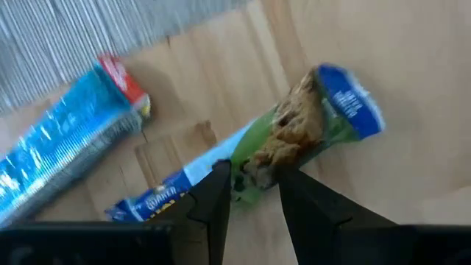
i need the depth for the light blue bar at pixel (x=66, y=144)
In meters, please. Around 0.104m.
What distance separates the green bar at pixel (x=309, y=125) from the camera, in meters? Around 0.103m.
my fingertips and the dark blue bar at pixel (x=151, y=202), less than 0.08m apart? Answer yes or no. Yes.
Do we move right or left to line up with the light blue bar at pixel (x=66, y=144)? Left.
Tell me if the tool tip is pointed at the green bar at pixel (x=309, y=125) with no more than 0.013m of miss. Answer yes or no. No.
